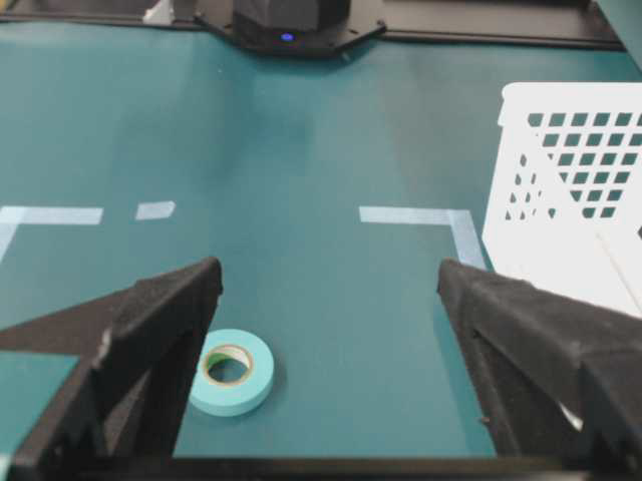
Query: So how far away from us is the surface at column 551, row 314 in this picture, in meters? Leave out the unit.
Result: 0.106
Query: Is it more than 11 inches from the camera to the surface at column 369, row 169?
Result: yes
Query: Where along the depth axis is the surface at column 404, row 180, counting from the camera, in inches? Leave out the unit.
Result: 20.9
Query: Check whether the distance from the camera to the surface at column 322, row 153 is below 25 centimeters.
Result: no
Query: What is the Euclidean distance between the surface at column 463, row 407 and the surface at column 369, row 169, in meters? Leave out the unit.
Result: 0.228
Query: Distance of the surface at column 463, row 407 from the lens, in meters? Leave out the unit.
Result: 0.381
